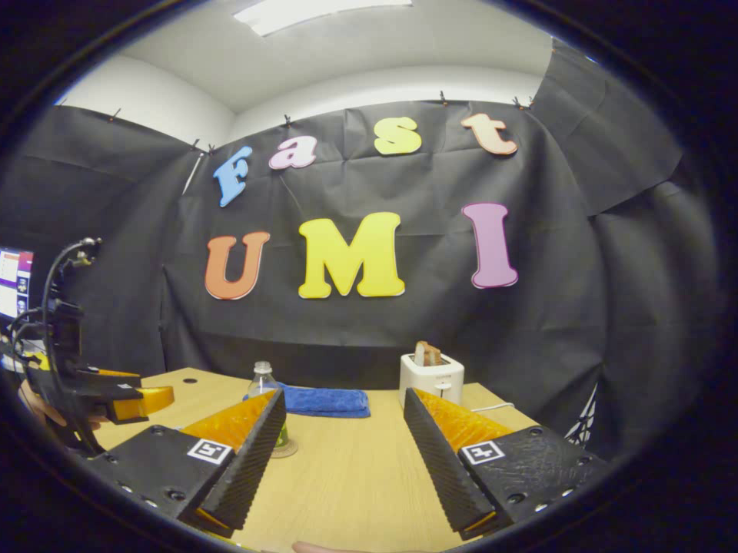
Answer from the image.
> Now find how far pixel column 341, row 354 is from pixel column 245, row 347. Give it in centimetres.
I'd say 39.5 centimetres.
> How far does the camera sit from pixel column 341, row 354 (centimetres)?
Depth: 76.9 centimetres.
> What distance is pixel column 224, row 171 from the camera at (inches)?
The depth is 44.1 inches.
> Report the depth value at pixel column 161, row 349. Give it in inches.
Approximately 35.6 inches.
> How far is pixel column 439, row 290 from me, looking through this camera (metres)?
Roughly 0.737 metres from the viewpoint.
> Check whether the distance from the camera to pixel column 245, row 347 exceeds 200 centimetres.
no
